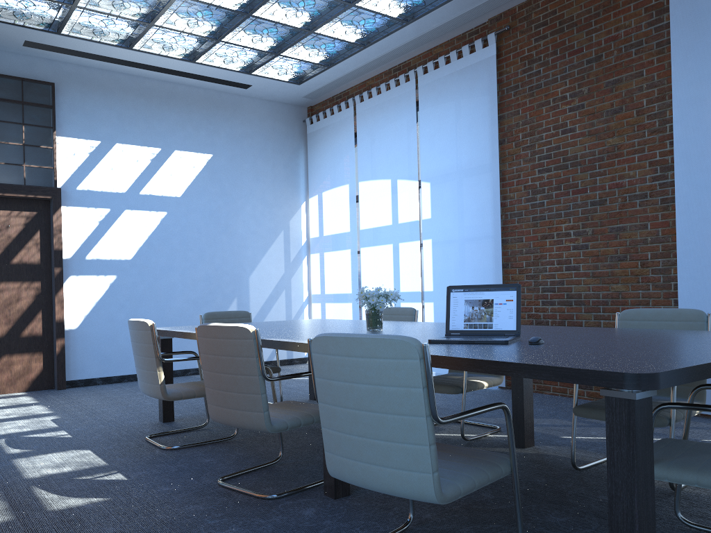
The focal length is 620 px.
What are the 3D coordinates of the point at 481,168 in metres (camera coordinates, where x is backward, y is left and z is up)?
(-6.69, -1.37, 1.33)

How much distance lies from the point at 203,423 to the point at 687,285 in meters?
4.13

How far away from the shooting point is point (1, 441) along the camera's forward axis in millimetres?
4742

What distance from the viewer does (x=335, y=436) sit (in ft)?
7.47

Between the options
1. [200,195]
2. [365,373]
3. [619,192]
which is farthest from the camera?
[200,195]

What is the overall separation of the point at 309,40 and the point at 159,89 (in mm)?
2379

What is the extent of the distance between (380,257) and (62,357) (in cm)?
412

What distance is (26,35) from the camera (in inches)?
266

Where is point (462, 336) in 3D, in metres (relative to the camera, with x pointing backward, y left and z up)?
(-3.09, -0.54, -0.23)

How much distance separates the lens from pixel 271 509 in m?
3.06

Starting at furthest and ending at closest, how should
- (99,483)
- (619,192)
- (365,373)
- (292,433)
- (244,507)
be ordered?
(619,192) → (292,433) → (99,483) → (244,507) → (365,373)

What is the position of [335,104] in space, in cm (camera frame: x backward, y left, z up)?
(-907, 29, 275)

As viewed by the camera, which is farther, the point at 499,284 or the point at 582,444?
the point at 582,444

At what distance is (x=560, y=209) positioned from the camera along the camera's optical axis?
5989mm

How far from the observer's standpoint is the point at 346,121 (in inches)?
341

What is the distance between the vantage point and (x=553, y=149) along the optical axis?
605 cm

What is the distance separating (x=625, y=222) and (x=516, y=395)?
2.28m

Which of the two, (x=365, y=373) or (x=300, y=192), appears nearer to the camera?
(x=365, y=373)

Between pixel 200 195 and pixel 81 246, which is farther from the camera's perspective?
pixel 200 195

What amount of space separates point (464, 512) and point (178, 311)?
6196 millimetres

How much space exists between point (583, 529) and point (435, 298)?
15.4ft

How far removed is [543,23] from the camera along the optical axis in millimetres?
6108

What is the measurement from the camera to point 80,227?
7.63 metres
